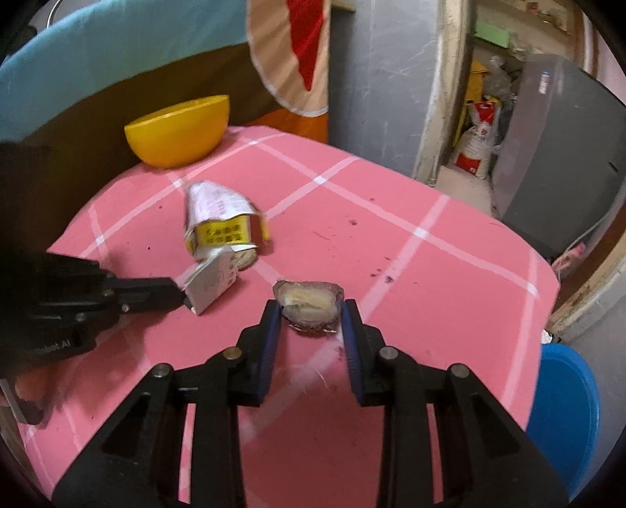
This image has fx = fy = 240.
Q1. the camera and the yellow bowl at (177,130) less than 4 in apart? Write 1 for yes and 0 for no.
A1. 0

Q2. How much more distant from the viewpoint is the pink table at (410,250) than the spot at pixel (136,345)?
A2. ~2.1 in

Q3. What's the z-distance of the peel at (309,303) from the camera?
A3. ~4.4 in

Q4. does the spot at pixel (445,279) sit closer to the lens than the spot at pixel (443,230) does
Write 1 for yes and 0 for no.
A4. 1

